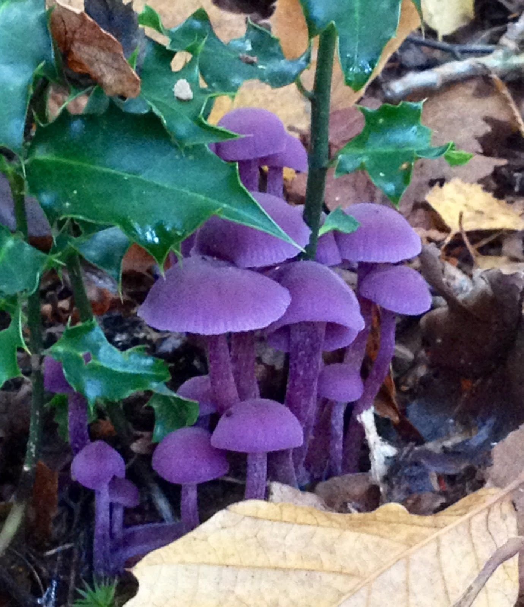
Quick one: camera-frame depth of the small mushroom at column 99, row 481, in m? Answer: 0.297 metres
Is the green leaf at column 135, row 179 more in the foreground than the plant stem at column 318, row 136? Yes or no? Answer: yes
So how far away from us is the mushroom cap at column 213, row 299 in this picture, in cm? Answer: 27.3 centimetres
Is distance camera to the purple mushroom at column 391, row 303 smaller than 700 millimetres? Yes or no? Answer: yes
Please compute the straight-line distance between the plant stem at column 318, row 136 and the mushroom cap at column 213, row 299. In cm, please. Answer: 6.0 centimetres
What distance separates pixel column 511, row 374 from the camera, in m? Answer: 0.340 metres
